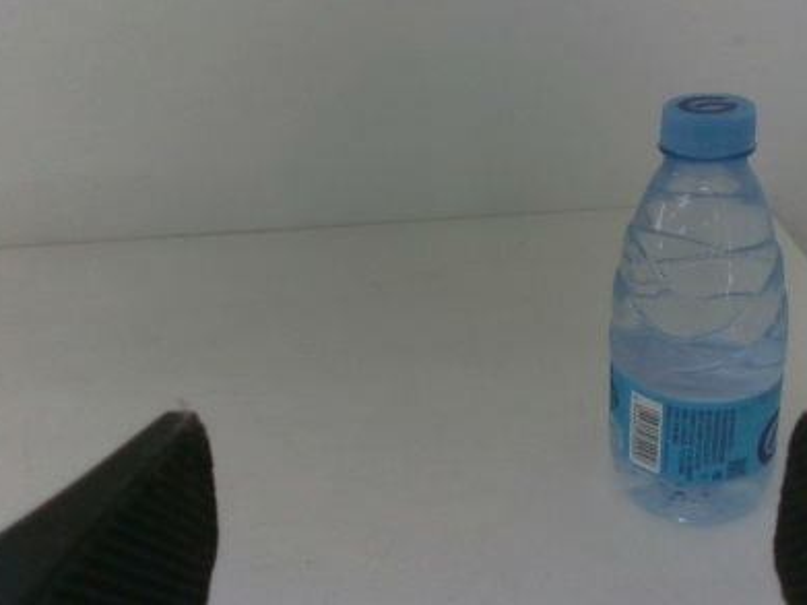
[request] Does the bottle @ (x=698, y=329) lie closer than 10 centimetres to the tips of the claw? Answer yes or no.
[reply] no
